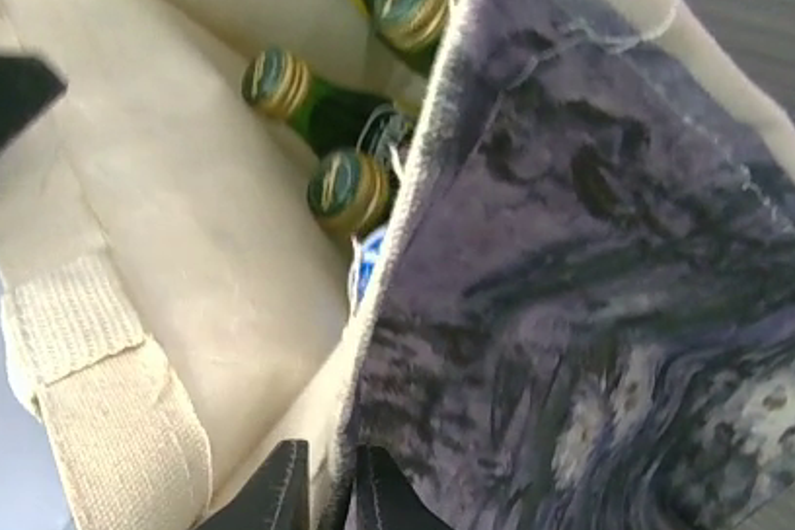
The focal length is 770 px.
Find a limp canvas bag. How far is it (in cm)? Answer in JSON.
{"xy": [626, 318], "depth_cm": 20.6}
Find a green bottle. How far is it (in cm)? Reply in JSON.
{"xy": [328, 113], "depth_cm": 31.8}
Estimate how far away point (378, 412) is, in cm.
17.2
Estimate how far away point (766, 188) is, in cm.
15.4
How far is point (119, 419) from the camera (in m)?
0.165
